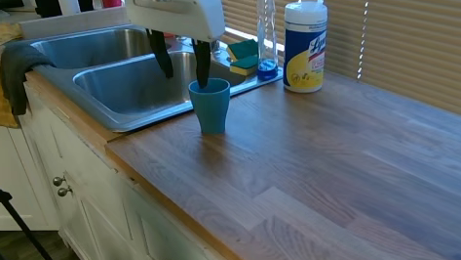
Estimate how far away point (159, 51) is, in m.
0.69
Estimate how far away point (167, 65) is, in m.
0.71
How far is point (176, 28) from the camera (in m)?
0.62
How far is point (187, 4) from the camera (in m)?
0.59
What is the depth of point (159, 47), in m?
0.69
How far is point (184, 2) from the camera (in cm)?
58.9
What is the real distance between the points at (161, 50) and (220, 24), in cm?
15.4
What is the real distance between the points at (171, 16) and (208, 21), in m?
0.08
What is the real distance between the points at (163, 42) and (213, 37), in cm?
14.2
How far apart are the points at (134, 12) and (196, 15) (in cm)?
14.7
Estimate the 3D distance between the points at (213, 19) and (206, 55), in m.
0.08
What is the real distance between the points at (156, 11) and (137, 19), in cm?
5.6
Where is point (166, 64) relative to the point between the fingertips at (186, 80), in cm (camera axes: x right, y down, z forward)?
-3.8, -3.1, -0.1
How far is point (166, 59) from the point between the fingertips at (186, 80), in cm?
5.4
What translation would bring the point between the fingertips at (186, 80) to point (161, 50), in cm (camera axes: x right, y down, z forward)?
-4.1, -5.1, -2.1
